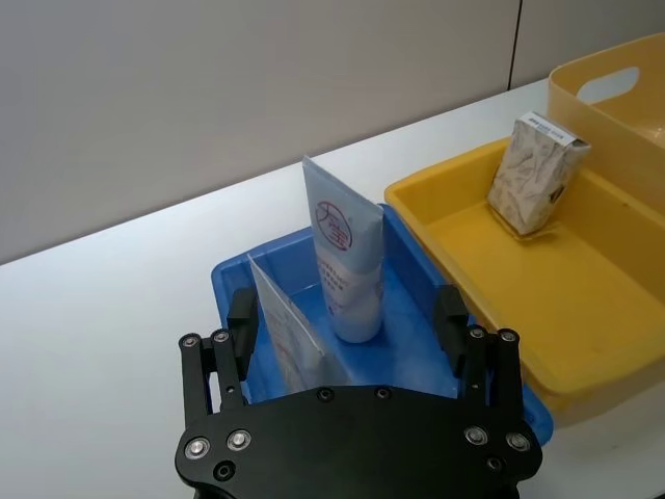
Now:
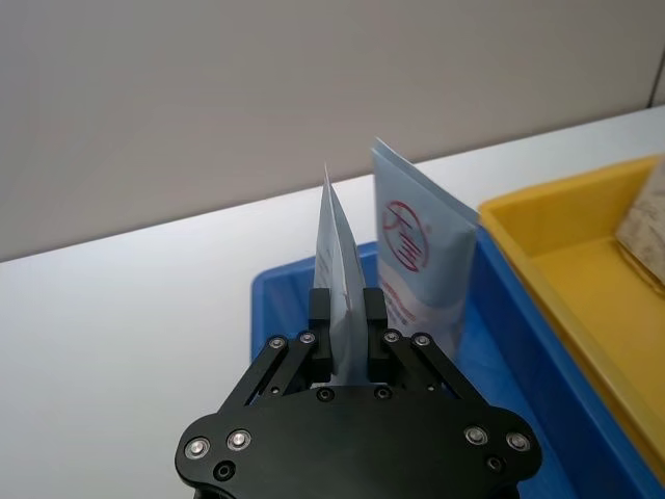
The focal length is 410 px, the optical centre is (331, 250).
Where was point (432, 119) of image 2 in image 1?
[339, 111]
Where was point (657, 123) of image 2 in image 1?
[514, 102]
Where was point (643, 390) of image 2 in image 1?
[509, 310]
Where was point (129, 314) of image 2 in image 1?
[91, 319]
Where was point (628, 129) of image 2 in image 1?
[493, 109]
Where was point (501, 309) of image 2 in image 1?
[409, 268]
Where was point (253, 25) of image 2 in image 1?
[171, 42]
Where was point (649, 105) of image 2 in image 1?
[509, 87]
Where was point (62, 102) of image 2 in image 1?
out of view
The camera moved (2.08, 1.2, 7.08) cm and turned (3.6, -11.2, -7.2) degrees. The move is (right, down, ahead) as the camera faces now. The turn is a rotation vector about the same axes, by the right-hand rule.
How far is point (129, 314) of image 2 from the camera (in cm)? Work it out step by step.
Match in image 1: (91, 319)
Lens distortion: small
Corrected for the turn = (91, 319) rotated by (-3.6, 11.2, 7.2) degrees = (179, 315)
Shift in x = 179 − 129 = 50 px
Pixels from centre = 179 − 331 = -152 px
Depth = (focal length × move right − pixels from centre × move ahead) / shift = (410 × 2.08 − (-152) × 7.08) / 50 = (852.8 − (-1076.16)) / 50 = 1928.96 / 50 = 38.6 cm
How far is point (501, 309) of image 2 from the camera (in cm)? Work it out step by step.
Match in image 1: (409, 268)
Lens distortion: small
Corrected for the turn = (409, 268) rotated by (-3.6, 11.2, 7.2) degrees = (492, 311)
Shift in x = 492 − 501 = -9 px, too small to triangulate
Depth ≈ 28.6 cm
